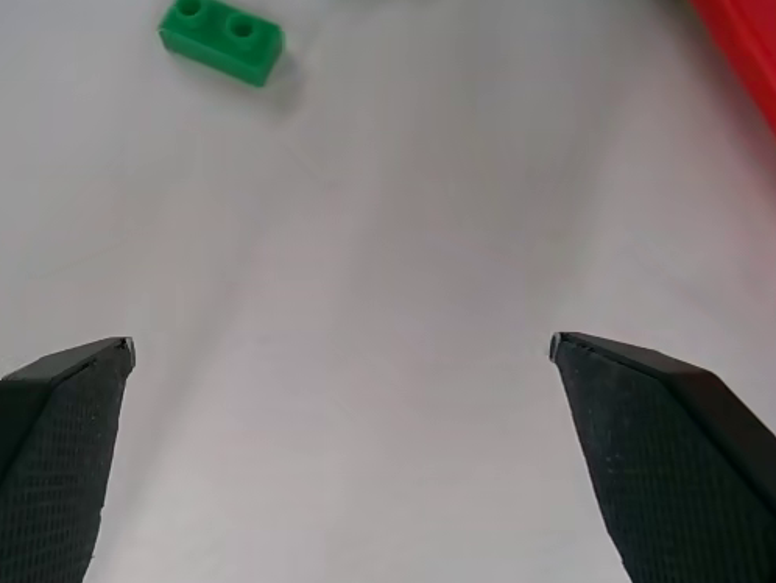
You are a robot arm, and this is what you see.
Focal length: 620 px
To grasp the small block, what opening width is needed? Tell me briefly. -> 18 mm, roughly.
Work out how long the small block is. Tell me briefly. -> Maybe 34 mm.
